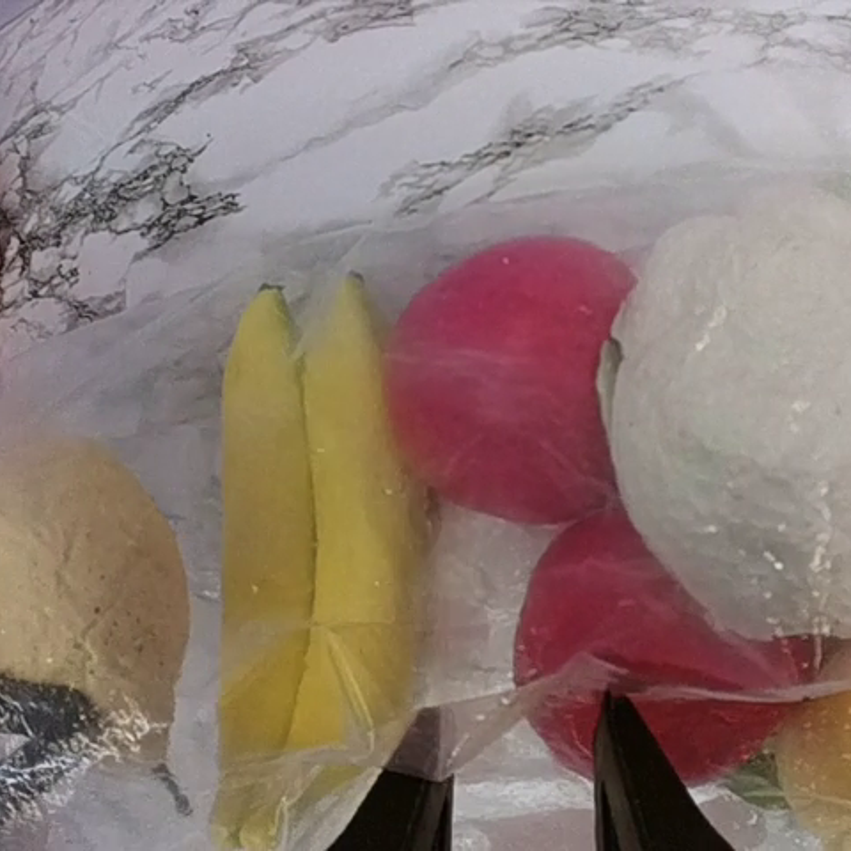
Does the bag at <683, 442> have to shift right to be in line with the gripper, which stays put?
no

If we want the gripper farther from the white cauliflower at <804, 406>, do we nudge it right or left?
left

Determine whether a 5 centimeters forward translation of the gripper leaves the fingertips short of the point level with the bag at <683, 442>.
no

